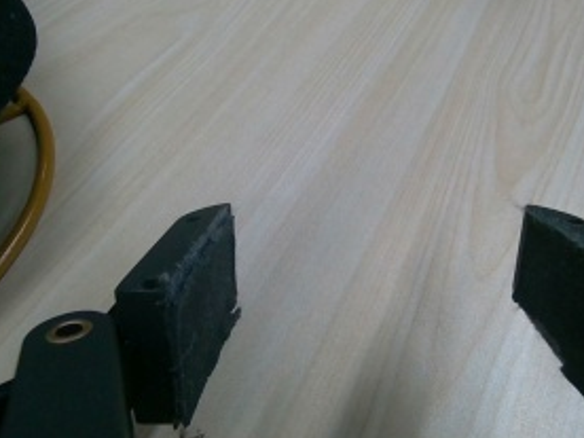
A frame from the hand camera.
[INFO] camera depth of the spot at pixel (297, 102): 19 cm.
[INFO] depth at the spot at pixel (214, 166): 17 cm.
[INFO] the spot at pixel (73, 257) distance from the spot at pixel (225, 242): 9 cm.
